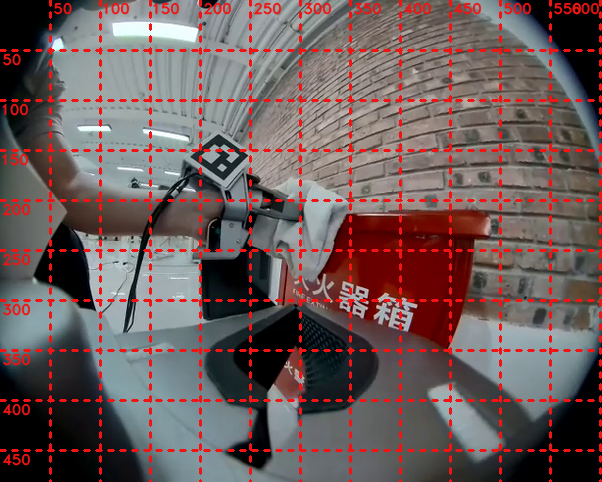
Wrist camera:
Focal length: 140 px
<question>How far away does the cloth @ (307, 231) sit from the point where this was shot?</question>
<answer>The camera is 228 mm from the cloth @ (307, 231).</answer>
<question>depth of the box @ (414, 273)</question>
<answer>126 mm.</answer>
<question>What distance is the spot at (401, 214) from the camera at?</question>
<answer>Looks like 138 mm.</answer>
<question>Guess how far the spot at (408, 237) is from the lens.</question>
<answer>Estimated at 134 mm.</answer>
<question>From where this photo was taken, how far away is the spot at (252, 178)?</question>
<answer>Roughly 174 mm.</answer>
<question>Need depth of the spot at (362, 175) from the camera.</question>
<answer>Looks like 462 mm.</answer>
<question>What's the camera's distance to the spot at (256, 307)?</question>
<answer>Somewhere near 801 mm.</answer>
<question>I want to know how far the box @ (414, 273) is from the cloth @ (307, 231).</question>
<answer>They're about 158 mm apart.</answer>
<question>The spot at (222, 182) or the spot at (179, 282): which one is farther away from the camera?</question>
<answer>It's the spot at (179, 282).</answer>
